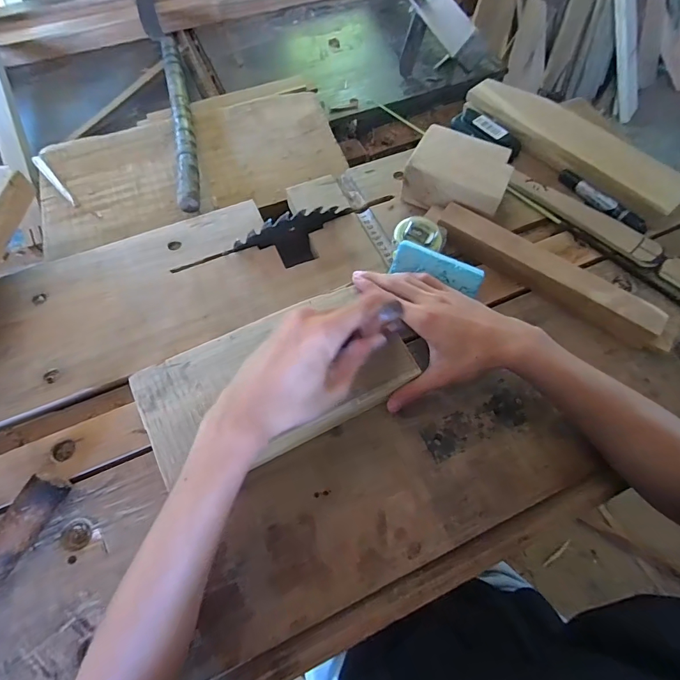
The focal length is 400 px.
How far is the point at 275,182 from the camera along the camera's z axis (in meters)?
0.616

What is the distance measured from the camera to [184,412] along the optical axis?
1.277 ft

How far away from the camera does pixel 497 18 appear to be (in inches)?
65.56

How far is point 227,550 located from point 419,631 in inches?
10.48

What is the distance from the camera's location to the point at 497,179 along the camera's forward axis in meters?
0.498

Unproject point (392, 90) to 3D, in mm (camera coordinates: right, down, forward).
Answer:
(102, -481, 769)

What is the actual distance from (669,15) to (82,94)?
237.5cm

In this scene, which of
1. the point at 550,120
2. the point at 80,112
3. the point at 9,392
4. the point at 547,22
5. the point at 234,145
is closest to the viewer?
the point at 9,392

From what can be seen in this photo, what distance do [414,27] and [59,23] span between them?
70.3 cm

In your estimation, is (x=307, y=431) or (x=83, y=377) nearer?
(x=307, y=431)

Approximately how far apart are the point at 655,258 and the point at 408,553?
1.535 feet

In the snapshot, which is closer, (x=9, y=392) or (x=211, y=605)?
(x=211, y=605)

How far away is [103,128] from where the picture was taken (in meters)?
0.716

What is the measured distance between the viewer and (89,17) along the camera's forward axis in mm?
828

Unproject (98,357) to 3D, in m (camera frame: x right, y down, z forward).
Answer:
(-0.272, 0.019, 0.463)

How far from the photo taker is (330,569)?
14.52 inches

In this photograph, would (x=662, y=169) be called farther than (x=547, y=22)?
No

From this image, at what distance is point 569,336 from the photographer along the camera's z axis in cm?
47.3

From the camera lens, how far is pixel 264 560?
1.224ft

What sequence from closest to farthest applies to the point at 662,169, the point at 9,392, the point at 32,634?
the point at 32,634 → the point at 9,392 → the point at 662,169

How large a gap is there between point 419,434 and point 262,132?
1.757 feet

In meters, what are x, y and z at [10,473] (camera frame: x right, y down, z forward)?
(-0.323, 0.131, 0.406)

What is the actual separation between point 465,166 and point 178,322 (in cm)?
40.1
